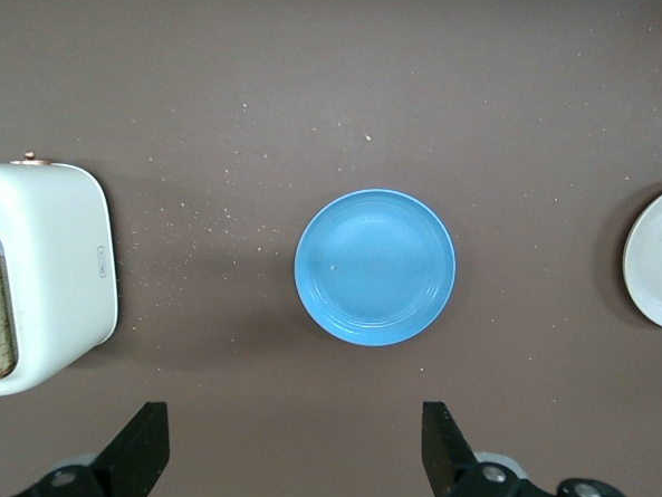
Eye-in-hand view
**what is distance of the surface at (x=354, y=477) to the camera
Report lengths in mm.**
609

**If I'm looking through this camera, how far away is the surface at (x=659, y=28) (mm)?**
517

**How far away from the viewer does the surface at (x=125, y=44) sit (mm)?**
507

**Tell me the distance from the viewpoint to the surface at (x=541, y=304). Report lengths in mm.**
572

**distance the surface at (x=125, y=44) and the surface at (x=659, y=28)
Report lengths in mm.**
634

